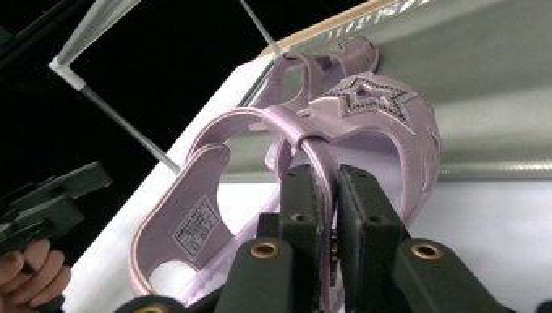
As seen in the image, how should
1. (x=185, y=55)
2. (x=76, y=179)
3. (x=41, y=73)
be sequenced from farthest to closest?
(x=185, y=55) > (x=41, y=73) > (x=76, y=179)

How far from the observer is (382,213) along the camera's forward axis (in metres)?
0.074

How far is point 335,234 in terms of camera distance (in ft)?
0.294

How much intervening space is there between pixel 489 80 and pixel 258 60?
45.7cm

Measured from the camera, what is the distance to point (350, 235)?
78mm

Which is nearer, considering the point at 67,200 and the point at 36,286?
the point at 67,200

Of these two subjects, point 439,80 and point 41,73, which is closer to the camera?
point 439,80

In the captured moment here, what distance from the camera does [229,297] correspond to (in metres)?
0.055

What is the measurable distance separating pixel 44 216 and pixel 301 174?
25.7cm

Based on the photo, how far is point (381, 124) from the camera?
130mm

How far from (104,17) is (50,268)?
26.2 cm

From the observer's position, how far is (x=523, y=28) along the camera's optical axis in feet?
0.835

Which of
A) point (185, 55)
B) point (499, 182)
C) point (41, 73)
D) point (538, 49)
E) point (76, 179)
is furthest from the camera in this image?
point (185, 55)

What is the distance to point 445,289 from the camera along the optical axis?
0.055m

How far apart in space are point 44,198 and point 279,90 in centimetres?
23.7

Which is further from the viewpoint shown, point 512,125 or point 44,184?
point 44,184

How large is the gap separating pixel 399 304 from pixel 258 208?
264mm

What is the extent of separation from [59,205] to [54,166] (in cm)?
92.8

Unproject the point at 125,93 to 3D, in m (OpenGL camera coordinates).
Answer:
(-0.475, 0.199, -1.135)

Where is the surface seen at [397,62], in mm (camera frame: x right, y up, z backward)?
(117, 90, -335)

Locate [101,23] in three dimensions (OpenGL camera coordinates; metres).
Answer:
(-0.187, 0.142, -0.387)

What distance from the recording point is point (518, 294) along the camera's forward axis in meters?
0.146

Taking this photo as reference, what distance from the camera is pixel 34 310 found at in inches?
14.03
